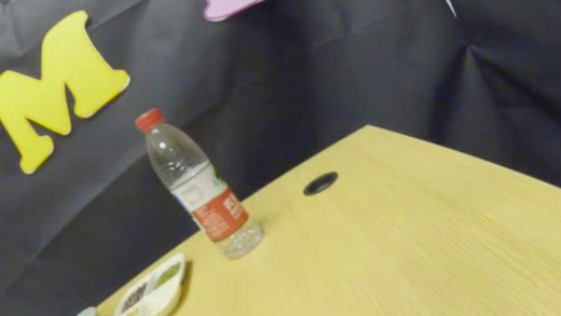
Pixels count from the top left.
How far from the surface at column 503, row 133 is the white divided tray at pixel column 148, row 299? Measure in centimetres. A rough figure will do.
My estimate is 86 cm.

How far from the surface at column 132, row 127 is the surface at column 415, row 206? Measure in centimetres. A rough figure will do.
My estimate is 63 cm.

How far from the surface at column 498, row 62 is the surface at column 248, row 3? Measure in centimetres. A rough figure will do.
My estimate is 57 cm.

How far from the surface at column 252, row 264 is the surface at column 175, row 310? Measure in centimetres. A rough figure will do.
My estimate is 13 cm.

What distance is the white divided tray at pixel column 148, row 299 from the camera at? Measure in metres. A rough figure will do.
The camera is 0.44 m from the white divided tray at pixel column 148, row 299.

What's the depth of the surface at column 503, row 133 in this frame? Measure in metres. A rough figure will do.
The camera is 0.74 m from the surface at column 503, row 133.

